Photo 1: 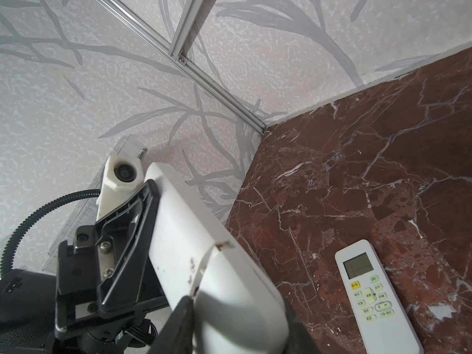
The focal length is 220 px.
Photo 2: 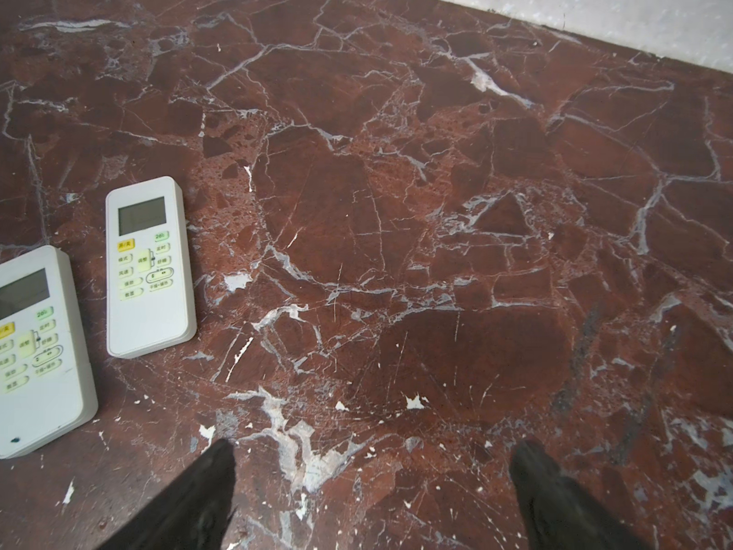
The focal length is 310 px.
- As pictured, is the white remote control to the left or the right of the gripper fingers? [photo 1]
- Right
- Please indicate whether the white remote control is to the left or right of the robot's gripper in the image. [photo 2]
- Left
